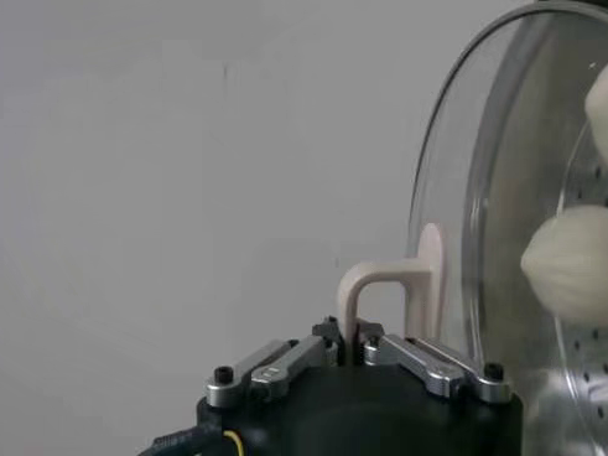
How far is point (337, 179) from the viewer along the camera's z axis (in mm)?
491

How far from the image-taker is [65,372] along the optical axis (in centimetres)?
54.7

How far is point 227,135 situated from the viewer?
19.37 inches

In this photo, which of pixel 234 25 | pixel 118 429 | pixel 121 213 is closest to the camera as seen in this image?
pixel 234 25

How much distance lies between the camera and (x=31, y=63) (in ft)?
1.638

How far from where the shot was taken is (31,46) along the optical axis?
0.497 m

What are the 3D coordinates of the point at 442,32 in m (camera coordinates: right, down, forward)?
(0.158, -0.222, 0.460)

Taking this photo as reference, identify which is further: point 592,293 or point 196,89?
point 196,89

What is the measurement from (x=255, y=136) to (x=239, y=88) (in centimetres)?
5.8

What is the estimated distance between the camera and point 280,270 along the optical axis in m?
0.511

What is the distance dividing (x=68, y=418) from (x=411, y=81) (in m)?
0.619

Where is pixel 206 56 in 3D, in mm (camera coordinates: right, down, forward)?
(-113, -199, 482)

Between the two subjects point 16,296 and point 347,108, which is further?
point 16,296

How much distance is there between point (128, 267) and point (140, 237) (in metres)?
0.042

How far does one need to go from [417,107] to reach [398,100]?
0.96 inches

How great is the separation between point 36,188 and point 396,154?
44.5cm

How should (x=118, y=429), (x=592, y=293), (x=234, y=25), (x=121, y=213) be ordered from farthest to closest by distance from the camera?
(x=118, y=429) > (x=121, y=213) > (x=234, y=25) > (x=592, y=293)

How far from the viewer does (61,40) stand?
1.617ft

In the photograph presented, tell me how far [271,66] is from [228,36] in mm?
60

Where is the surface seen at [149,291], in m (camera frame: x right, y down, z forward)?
(-0.196, 0.081, 0.525)

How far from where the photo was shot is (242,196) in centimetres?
50.1

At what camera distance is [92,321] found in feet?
1.756
